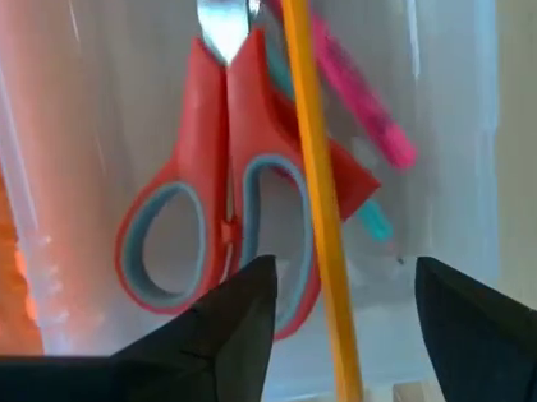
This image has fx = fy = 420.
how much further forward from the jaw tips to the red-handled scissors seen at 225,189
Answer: 27 mm.
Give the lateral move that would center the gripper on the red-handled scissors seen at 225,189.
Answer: 38 mm left.
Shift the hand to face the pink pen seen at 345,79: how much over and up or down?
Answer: 0 mm left, 48 mm up.
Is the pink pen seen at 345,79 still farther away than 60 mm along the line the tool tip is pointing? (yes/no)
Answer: No.
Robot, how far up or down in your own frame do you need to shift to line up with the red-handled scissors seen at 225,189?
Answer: 16 mm up.
